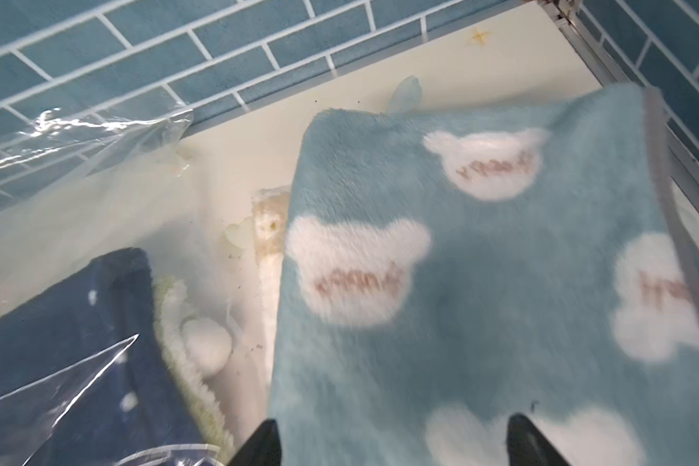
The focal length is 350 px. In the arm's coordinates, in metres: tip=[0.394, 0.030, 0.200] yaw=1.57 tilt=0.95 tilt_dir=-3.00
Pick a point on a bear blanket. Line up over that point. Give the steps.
Bear blanket: pixel (476, 286)
Spot straight below the gripper: (416, 425)
Gap right in the image ≈ 0.033 m
Gap up in the image ≈ 0.060 m
Image right, in the arm's axes = (cos(yaw), sin(yaw)) = (cos(1.57), sin(1.57)) = (0.001, 1.000)
Image up, in the arm's axes = (-sin(yaw), cos(yaw)) = (-1.000, 0.001)
Move = gap right × image right + gap up × image up = 0.033 × (0.001, 1.000) + 0.060 × (-1.000, 0.001) = (-0.060, 0.033) m
Target = tip + move = (0.394, 0.030) + (-0.060, 0.033) = (0.334, 0.063) m
Distance to move = √((-0.060)² + 0.033²) = 0.068 m
Lined up before the move (within 0.02 m)? 0.068 ≥ 0.02, so no
